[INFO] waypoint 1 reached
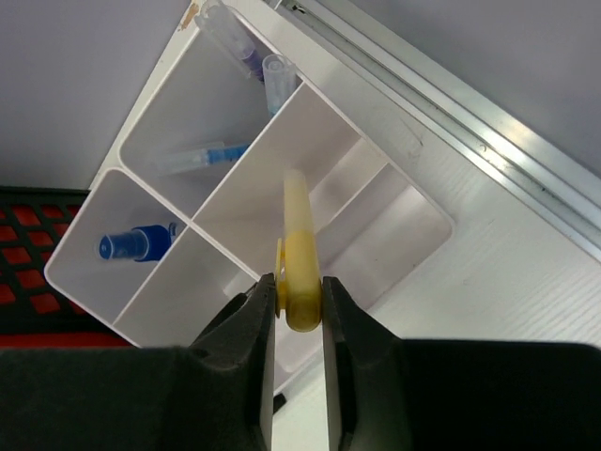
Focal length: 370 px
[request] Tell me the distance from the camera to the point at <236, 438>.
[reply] I'd estimate 2.6in.
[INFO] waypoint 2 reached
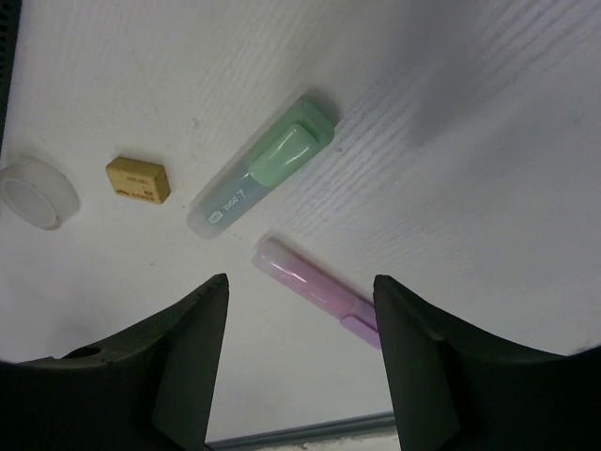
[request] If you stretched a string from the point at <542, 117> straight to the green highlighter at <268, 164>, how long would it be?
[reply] About 4.5in.
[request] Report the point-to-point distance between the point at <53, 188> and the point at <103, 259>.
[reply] They're about 3.4in apart.
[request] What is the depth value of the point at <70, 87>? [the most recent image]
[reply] Approximately 7.7in.
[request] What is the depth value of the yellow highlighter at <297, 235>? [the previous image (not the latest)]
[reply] About 6.3in.
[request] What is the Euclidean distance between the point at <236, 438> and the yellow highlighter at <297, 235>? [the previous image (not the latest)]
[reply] 4.0in
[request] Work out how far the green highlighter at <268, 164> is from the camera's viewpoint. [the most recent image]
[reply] Roughly 6.8in from the viewpoint.
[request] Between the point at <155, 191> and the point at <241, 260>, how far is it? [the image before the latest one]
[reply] It's about 2.3in.
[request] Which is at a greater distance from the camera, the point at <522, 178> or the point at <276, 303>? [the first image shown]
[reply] The point at <522, 178> is farther.
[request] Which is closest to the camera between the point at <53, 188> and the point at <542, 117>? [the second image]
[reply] The point at <542, 117> is closest.
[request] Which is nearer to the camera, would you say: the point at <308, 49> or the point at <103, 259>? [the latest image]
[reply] The nearer one is the point at <308, 49>.
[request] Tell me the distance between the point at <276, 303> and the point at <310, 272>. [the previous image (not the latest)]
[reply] My estimate is 0.7in.
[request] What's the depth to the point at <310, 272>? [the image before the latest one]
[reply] The camera is 5.5in from the point at <310, 272>.
